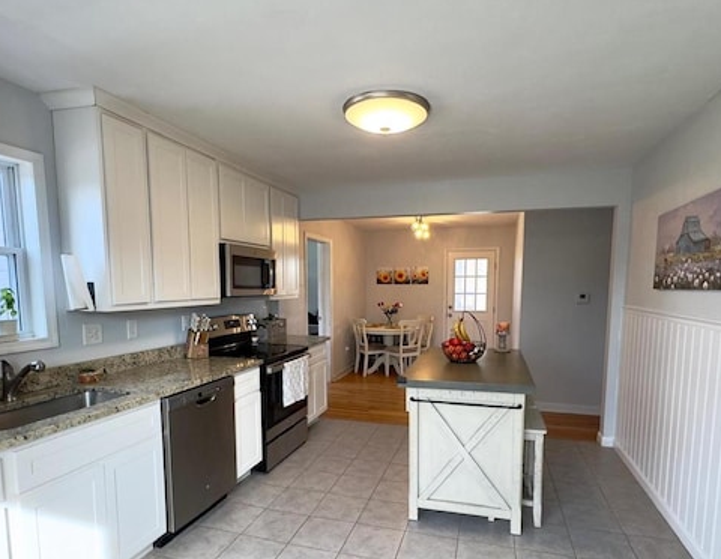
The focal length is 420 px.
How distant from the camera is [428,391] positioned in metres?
2.43

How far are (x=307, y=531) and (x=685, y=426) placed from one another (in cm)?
218

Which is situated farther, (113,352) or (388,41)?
(113,352)

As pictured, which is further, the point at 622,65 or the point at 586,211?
the point at 586,211

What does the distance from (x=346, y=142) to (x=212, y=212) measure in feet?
3.53

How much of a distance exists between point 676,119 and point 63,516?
373 cm

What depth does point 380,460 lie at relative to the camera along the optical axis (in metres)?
3.31

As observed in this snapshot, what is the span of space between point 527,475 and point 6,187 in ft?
11.4

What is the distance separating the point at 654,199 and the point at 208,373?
3.24 metres

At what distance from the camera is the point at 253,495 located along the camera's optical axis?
2.69 meters

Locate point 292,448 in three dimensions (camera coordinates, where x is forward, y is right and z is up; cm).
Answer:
(336, -57, -140)

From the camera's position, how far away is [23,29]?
1564 mm

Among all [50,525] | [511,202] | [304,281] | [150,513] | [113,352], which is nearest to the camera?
[50,525]

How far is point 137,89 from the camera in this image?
82.3 inches

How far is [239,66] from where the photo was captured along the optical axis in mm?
1883

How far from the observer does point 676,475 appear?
2.45m

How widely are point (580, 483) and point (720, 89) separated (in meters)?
2.50

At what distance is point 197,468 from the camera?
227 centimetres

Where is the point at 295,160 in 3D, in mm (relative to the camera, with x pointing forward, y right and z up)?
(3358, -527, 930)

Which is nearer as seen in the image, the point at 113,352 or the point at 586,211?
the point at 113,352

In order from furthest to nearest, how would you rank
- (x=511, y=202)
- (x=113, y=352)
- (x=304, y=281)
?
(x=304, y=281) > (x=511, y=202) > (x=113, y=352)

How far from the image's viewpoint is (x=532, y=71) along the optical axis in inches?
79.3

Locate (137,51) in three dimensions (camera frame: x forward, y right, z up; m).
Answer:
(1.74, -0.93, 0.93)
